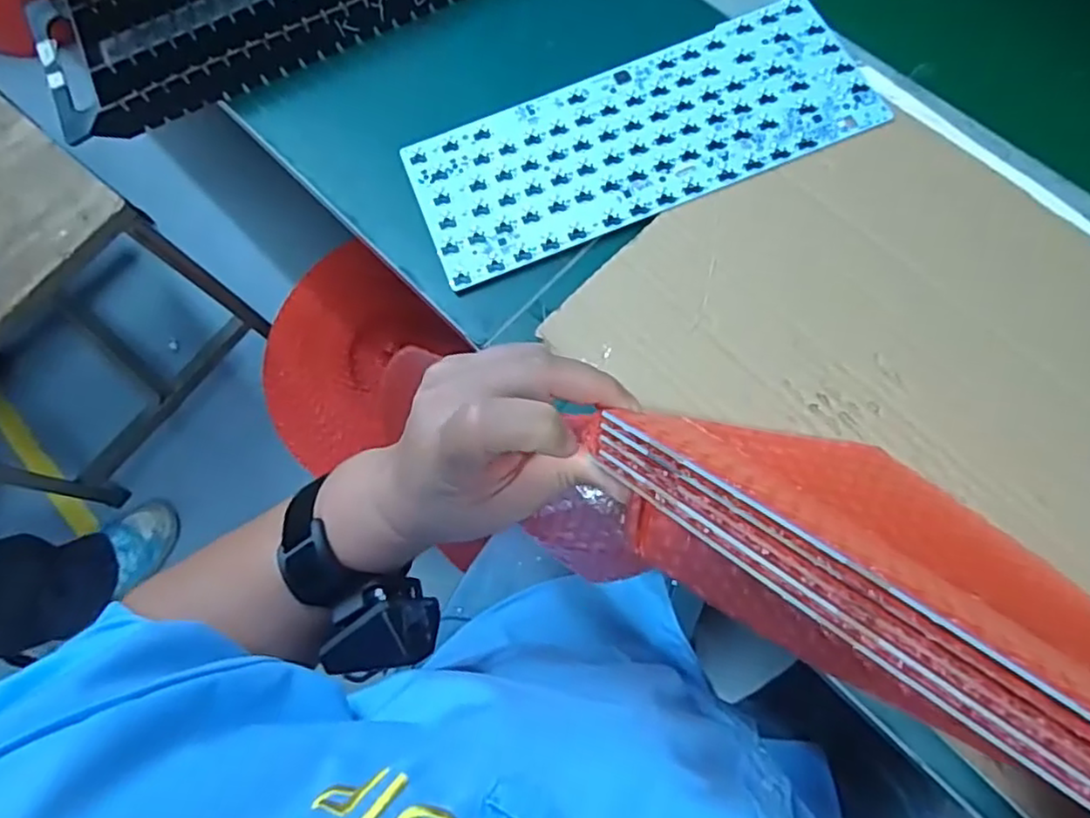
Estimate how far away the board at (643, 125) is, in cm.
45.5
